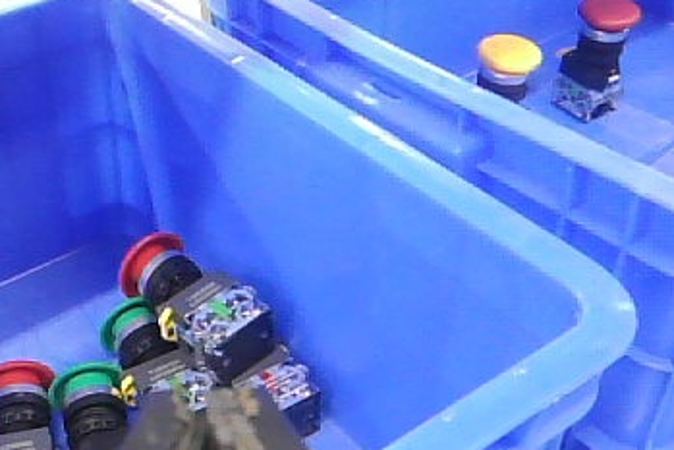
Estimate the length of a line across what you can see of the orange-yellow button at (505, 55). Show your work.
Actual size ≈ 3.7 cm
Endpoints: (479, 55), (541, 55)
Apparent size = 541 - 479 = 62 px
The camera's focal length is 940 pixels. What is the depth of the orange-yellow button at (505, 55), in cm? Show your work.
Distance = focal length · actual size / apparent size = 940 · 3.7 / 62 = 56.1 cm
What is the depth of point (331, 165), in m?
0.370
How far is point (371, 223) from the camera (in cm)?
36.1
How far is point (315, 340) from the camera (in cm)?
43.5
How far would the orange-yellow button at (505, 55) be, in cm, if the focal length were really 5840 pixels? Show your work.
Distance = focal length · actual size / apparent size = 5840 · 3.7 / 62 = 348.5 cm
